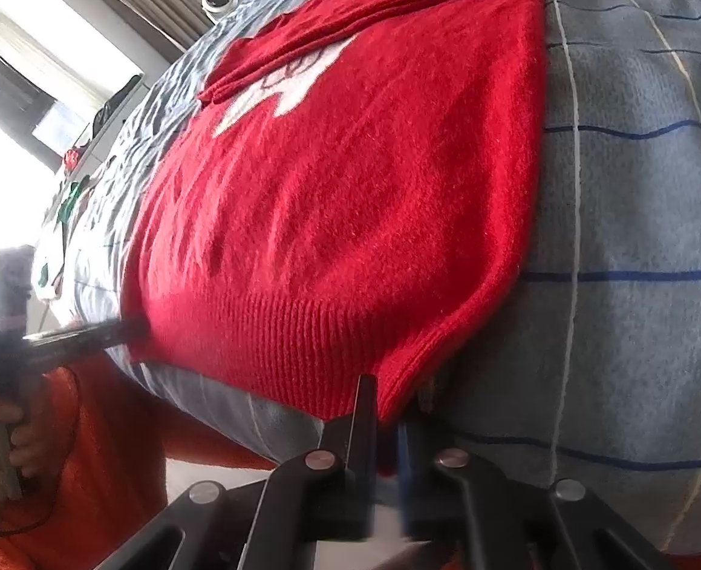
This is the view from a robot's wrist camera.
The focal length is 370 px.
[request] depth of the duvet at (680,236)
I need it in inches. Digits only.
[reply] 2.7
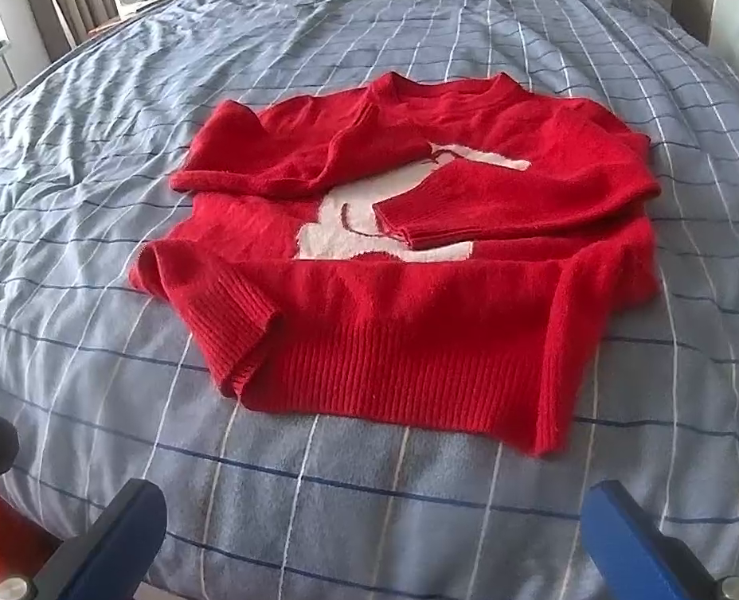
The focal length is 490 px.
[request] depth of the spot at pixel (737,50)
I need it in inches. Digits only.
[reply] 44.5
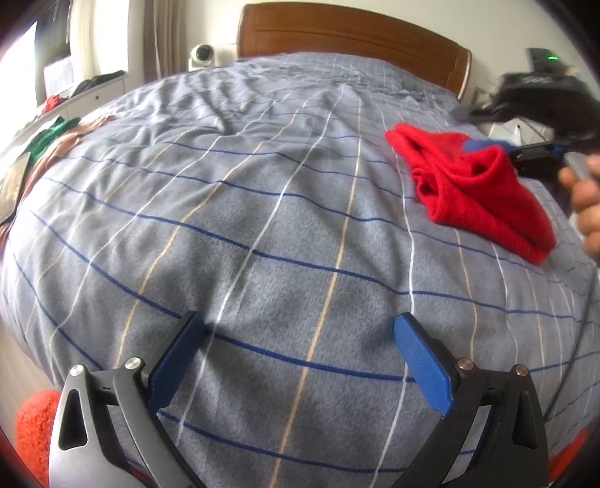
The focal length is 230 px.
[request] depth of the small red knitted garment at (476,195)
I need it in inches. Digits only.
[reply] 6.3
